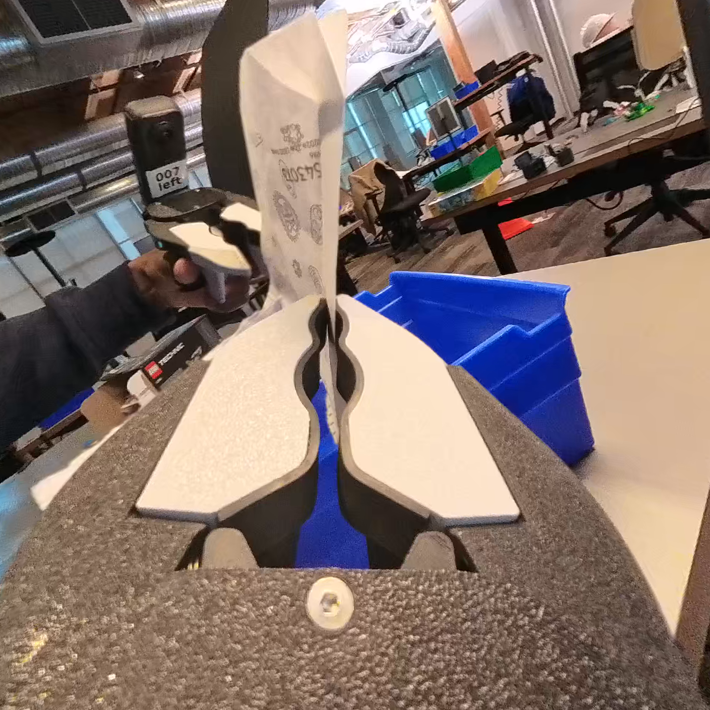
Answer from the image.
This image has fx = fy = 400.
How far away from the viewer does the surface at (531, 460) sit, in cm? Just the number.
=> 7.8
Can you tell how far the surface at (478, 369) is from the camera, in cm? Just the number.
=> 19.6
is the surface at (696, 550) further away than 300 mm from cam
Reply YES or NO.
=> NO.
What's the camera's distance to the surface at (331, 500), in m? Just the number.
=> 0.191
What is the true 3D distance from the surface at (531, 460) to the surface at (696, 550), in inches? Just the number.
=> 6.5
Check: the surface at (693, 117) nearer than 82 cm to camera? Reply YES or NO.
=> NO.
